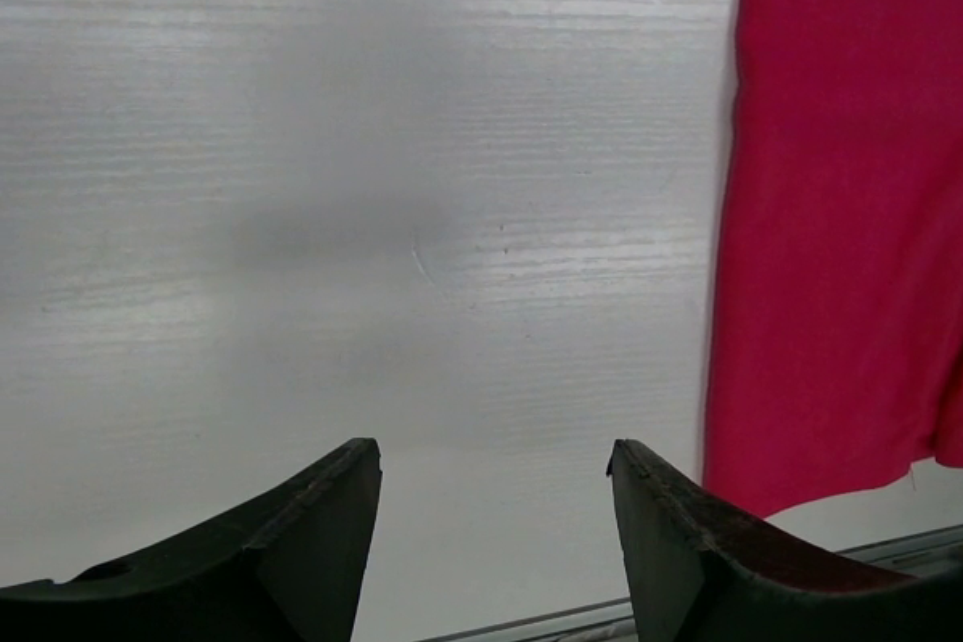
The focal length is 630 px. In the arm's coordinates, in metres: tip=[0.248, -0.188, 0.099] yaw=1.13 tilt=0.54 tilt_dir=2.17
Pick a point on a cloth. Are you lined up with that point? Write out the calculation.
Cloth: at (870, 340)
Spot straight below the gripper: (432, 328)
Gap right in the picture ≈ 0.200 m
Gap up in the picture ≈ -0.027 m
Picture right, in the arm's axes = (cos(yaw), sin(yaw)) = (cos(1.13), sin(1.13)) = (0.427, 0.904)
Picture up, in the arm's axes = (-sin(yaw), cos(yaw)) = (-0.904, 0.427)
Move = gap right × picture right + gap up × picture up = 0.200 × (0.427, 0.904) + (-0.027) × (-0.904, 0.427) = (0.110, 0.169) m
Target = tip + move = (0.248, -0.188) + (0.110, 0.169) = (0.358, -0.019) m
Distance to move = √(0.110² + 0.169²) = 0.202 m
Lined up (within 0.02 m)? 0.202 ≥ 0.02, so no
